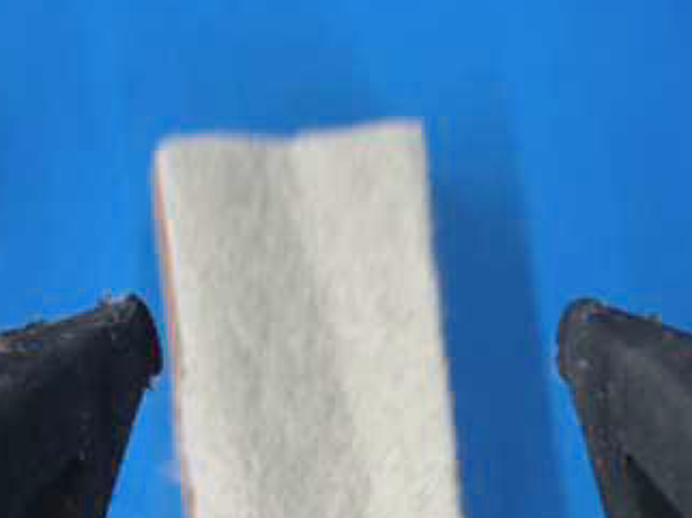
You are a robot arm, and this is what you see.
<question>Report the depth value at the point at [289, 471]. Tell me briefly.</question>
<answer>About 27.3 cm from the camera.</answer>
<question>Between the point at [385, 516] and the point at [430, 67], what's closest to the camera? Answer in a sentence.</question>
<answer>The point at [385, 516] is closer.</answer>
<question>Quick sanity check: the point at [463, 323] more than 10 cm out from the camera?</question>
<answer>yes</answer>
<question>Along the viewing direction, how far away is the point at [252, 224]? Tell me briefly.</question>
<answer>28.6 cm.</answer>
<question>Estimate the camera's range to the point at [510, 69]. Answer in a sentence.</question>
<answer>I'd estimate 31.5 cm.</answer>
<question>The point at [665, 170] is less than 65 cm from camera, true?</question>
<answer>yes</answer>
